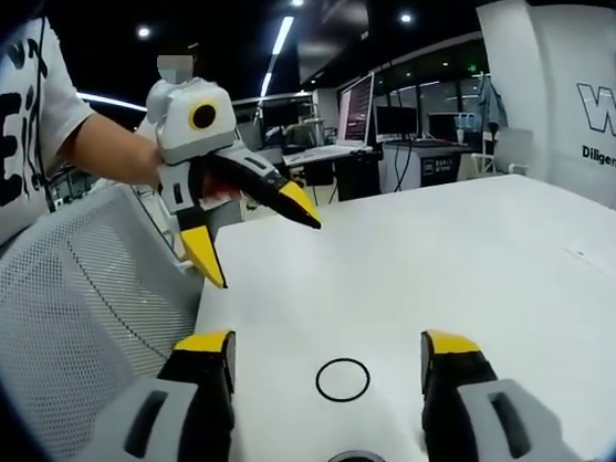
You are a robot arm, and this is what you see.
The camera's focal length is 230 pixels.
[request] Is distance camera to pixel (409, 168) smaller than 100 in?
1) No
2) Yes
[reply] 2
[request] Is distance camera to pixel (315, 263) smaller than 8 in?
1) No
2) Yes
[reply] 1
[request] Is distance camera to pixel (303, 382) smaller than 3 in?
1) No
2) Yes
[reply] 1
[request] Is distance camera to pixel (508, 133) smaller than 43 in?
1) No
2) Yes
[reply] 1
